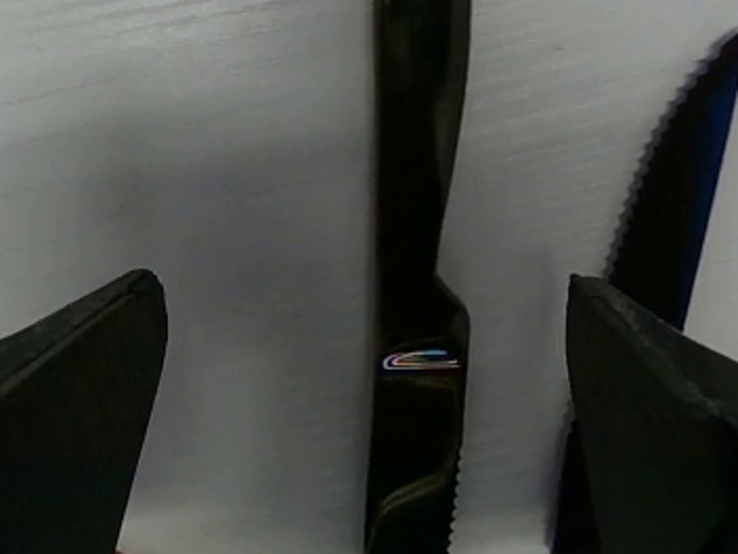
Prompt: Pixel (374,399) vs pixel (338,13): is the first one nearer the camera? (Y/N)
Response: N.

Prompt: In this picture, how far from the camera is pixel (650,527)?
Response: Approximately 10.1 cm.

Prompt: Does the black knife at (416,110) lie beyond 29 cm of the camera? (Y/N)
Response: N.

